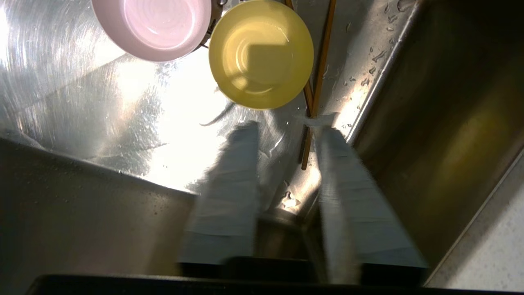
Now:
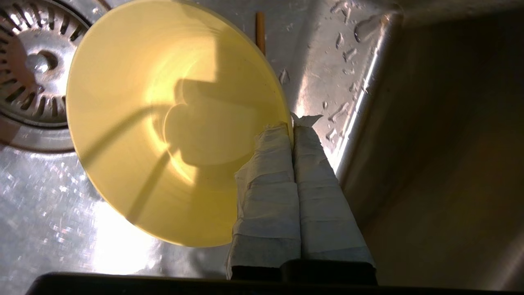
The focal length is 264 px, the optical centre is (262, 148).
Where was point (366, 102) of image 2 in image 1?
[399, 51]
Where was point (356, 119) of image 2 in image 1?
[390, 61]
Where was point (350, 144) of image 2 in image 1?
[384, 77]
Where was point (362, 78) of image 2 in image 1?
[399, 35]
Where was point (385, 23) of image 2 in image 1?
[419, 0]
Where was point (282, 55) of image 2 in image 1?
[350, 13]
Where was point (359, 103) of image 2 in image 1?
[394, 51]
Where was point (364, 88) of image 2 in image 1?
[399, 42]
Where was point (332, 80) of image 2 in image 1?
[378, 33]
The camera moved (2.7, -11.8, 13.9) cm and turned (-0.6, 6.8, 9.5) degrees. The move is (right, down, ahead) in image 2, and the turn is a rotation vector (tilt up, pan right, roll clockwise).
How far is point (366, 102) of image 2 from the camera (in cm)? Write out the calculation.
Same point in image 1: (399, 51)
Lens distortion: small
Without the rotation = (399, 51) rotated by (0.6, -6.8, -9.5) degrees = (345, 35)
Disparity in y = 35 − 102 = -67 px
Pixels from centre = 35 − 148 = -113 px
Depth = (focal length × move down − pixels from centre × move ahead) / disparity = (264 × (-11.8) − (-113) × 13.9) / (-67) = (-3115.2 − (-1570.7)) / (-67) = -1544.5 / (-67) = 23.1 cm
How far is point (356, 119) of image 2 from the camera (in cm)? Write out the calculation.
Same point in image 1: (390, 61)
Lens distortion: small
Without the rotation = (390, 61) rotated by (0.6, -6.8, -9.5) degrees = (338, 45)
Disparity in y = 45 − 119 = -74 px
Pixels from centre = 45 − 148 = -103 px
Depth = (focal length × move down − pixels from centre × move ahead) / disparity = (264 × (-11.8) − (-103) × 13.9) / (-74) = (-3115.2 − (-1431.7)) / (-74) = -1683.5 / (-74) = 22.8 cm
